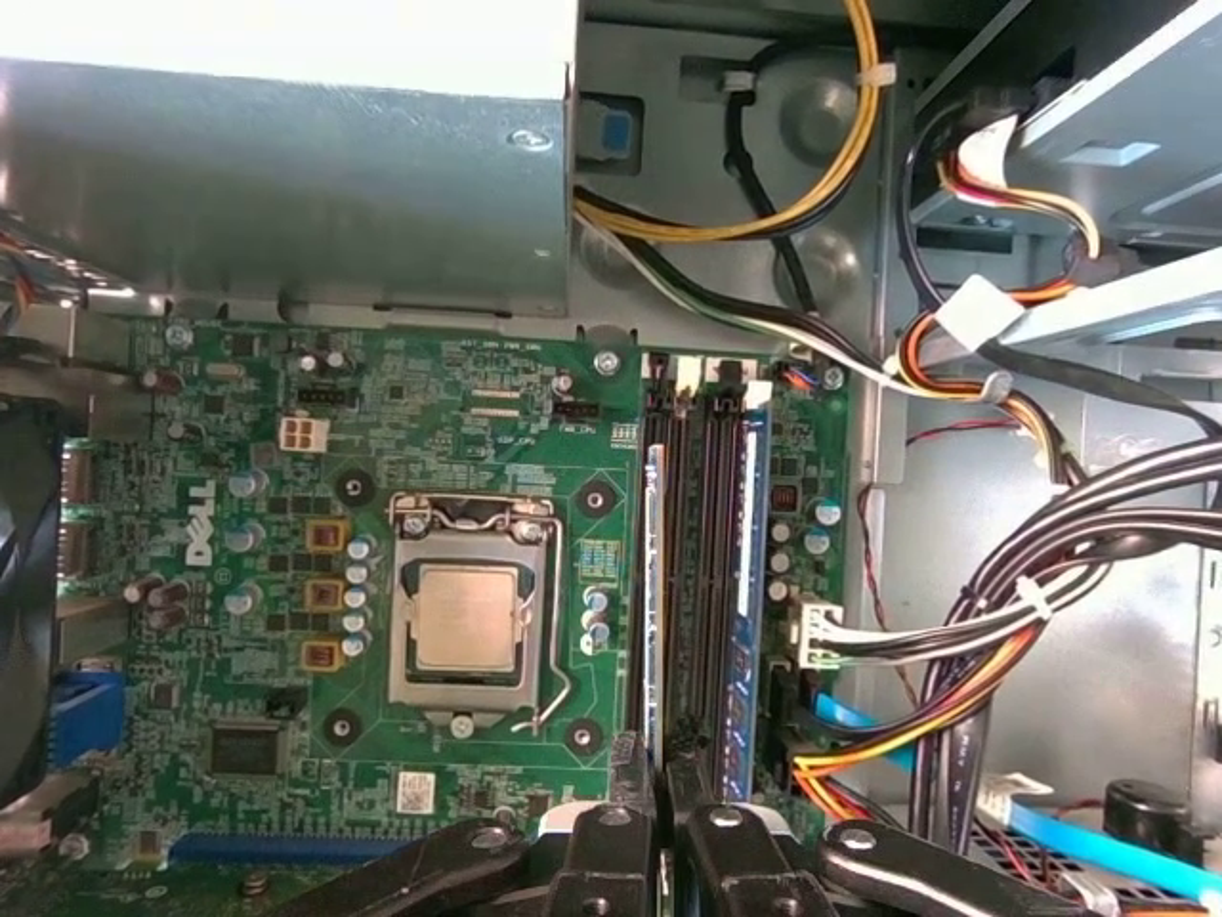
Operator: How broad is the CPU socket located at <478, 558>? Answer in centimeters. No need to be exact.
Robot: About 5 cm
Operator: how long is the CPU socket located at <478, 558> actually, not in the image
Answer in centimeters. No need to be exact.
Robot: About 7 cm
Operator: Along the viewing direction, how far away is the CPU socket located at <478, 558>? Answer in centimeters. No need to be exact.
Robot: About 23 cm
